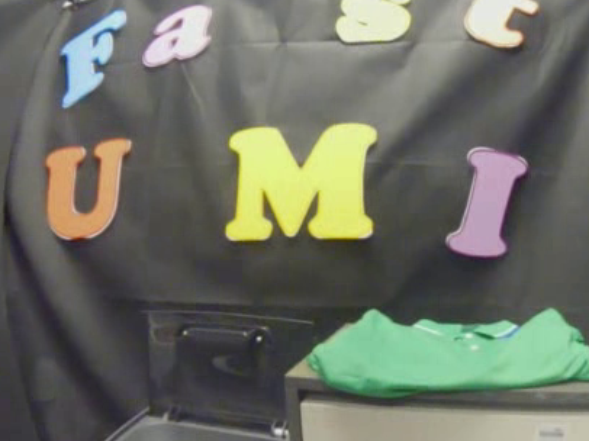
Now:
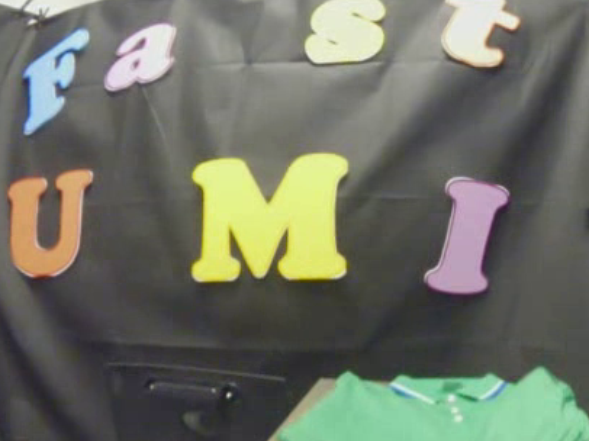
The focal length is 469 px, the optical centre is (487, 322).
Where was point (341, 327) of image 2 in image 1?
[367, 284]
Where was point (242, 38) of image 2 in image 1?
[276, 19]
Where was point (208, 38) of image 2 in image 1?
[243, 19]
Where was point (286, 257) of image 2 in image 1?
[316, 218]
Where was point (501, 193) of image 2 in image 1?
[520, 163]
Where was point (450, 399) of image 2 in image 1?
[468, 336]
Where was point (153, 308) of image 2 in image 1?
[186, 266]
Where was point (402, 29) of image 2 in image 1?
[427, 12]
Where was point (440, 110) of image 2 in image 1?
[463, 86]
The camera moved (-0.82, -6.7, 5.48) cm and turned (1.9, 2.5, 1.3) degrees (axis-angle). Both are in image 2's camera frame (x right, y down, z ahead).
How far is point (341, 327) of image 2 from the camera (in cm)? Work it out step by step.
In image 1: (367, 284)
Lens distortion: too large to triangulate
Depth: about 99.1 cm
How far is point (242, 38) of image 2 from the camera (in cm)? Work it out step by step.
In image 1: (276, 19)
Lens distortion: too large to triangulate
Depth: about 83.2 cm
